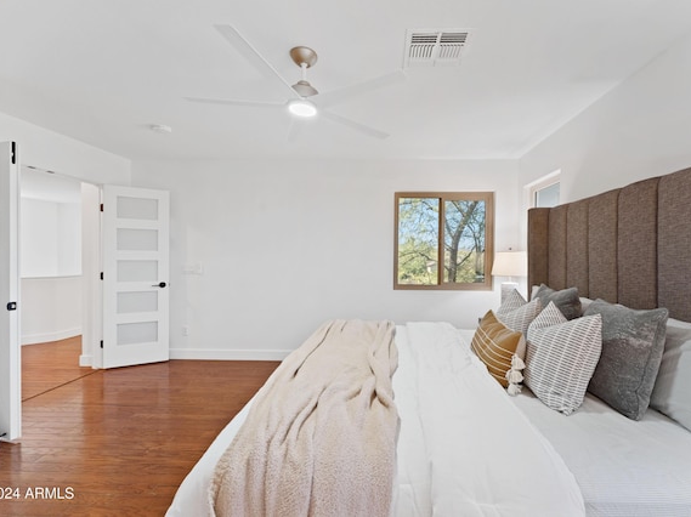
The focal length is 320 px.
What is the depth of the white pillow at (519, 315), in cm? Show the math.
Edge pixels: (498, 319), (540, 301)
True span: about 28.5 cm
Apparent span = sqrt((540 - 498)^2 + (319 - 301)^2) = 46 px
Depth = focal length * true span / apparent span = 320 * 28.5 / 46 = 198.3 cm
